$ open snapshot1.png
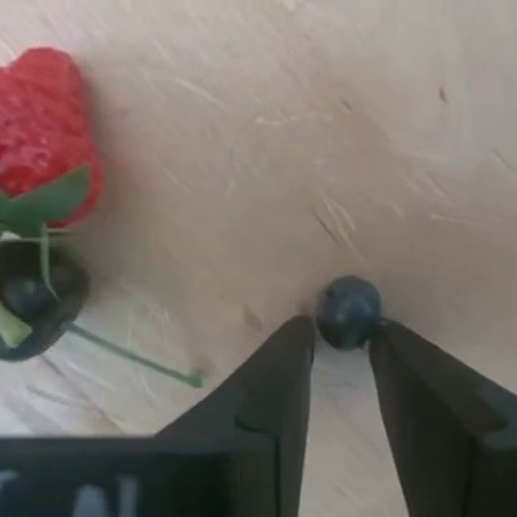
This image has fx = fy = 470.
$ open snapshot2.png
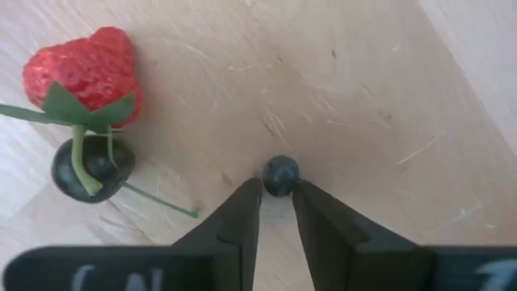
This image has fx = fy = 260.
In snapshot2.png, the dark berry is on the left.
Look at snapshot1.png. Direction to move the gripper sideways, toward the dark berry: left.
